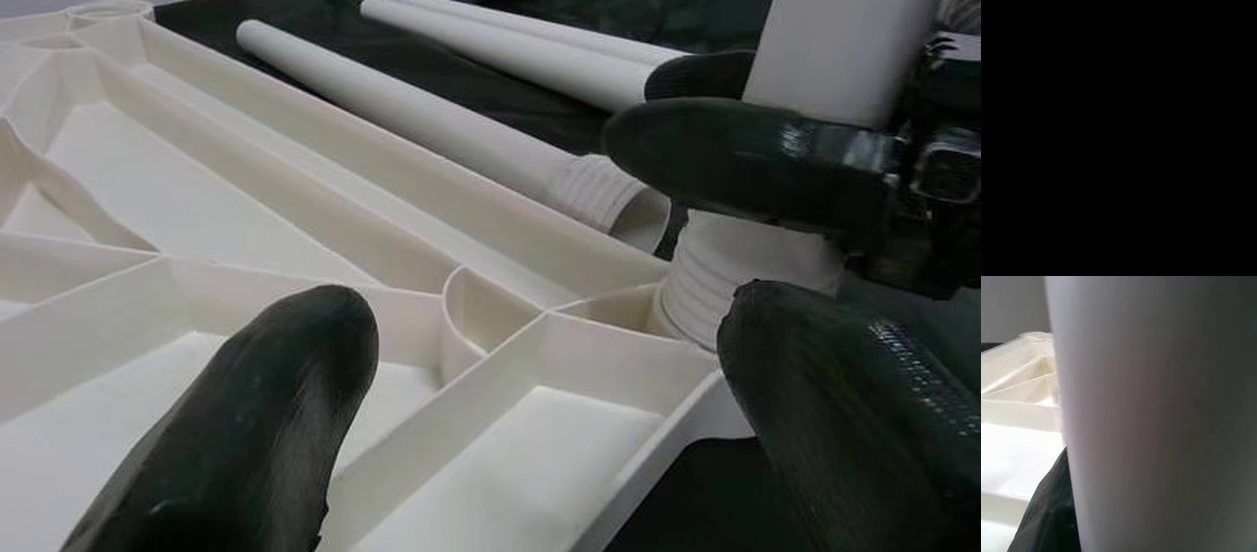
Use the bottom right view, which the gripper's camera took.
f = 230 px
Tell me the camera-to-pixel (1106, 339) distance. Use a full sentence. Along the camera's viewing axis, pixel (1106, 339) is 4.7 centimetres out.
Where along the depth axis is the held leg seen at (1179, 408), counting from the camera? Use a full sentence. From where the picture was taken, the held leg seen at (1179, 408) is about 4.7 centimetres away.
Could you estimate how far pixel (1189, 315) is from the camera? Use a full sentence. Pixel (1189, 315) appears at a camera distance of 4.1 centimetres.
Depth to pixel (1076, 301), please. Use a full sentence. Pixel (1076, 301) sits 4.7 centimetres from the camera.
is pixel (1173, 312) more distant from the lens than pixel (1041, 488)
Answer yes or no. no
